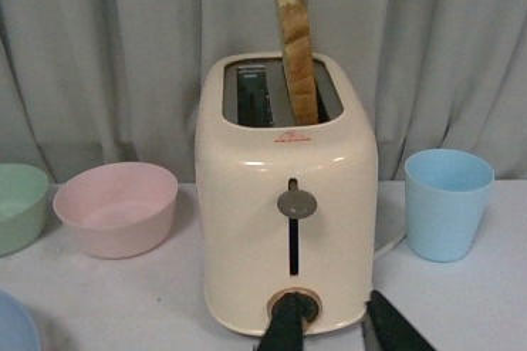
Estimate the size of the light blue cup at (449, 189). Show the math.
Real size ≈ 10.1 cm
Edge pixels: (449, 149), (449, 260)
Size in the image = 260 − 149 = 111 px
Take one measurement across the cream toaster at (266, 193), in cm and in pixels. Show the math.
Real size ≈ 12.1 cm
Edge pixels: (198, 193), (375, 193)
Size in the image = 375 − 198 = 177 px
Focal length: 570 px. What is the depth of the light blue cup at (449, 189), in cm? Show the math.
Distance from the camera = focal length × real size ÷ size in the image = 570 × 10.1 ÷ 111 = 51.9 cm
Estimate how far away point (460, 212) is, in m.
0.47
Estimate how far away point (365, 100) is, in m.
0.54
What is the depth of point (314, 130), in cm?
38.4
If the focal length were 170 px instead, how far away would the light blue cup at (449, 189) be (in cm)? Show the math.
Distance from the camera = focal length × real size ÷ size in the image = 170 × 10.1 ÷ 111 = 15.5 cm
